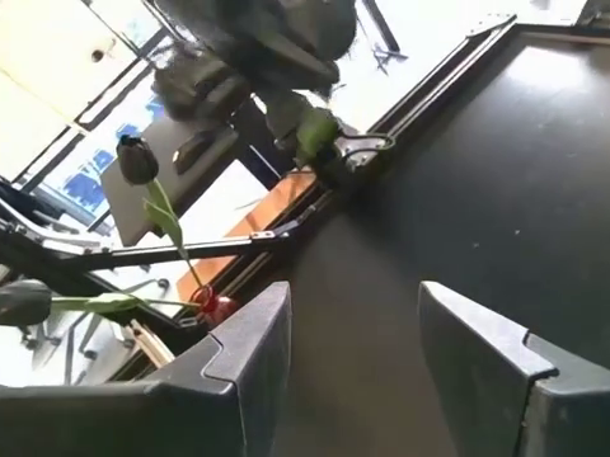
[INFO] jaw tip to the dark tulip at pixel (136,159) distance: 333mm.
